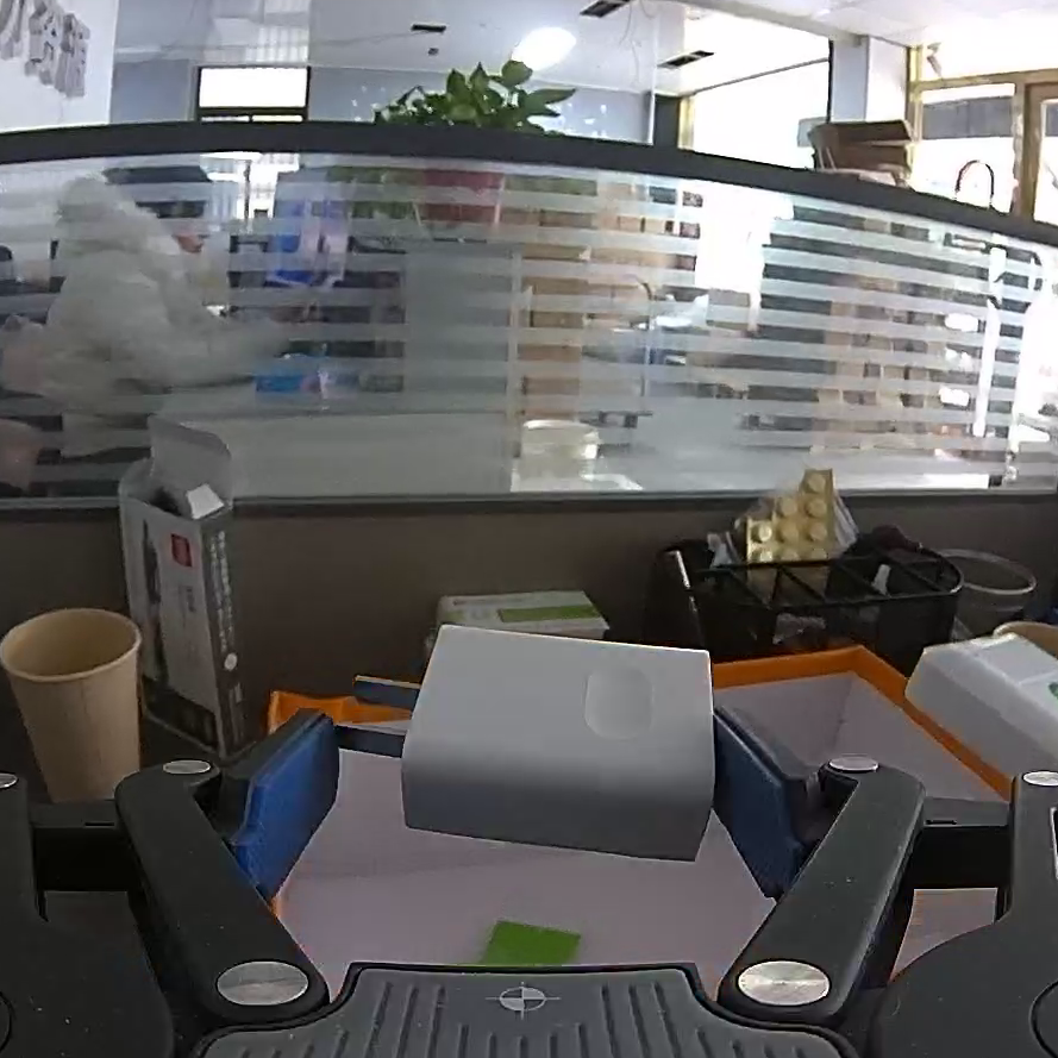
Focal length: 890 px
Find the true width of the white charger block at (553, 742). I need it in centimeters. Reply in plain English.
Something like 4.8 centimeters.

distance from camera to the beige paper cup at (77, 731)? I need it in centimeters. Reply in plain English.
About 38.4 centimeters from the camera.

Estimate depth: the white charger block at (553, 742). I need it in centimeters. Reply in plain English.
13.5 centimeters, roughly.

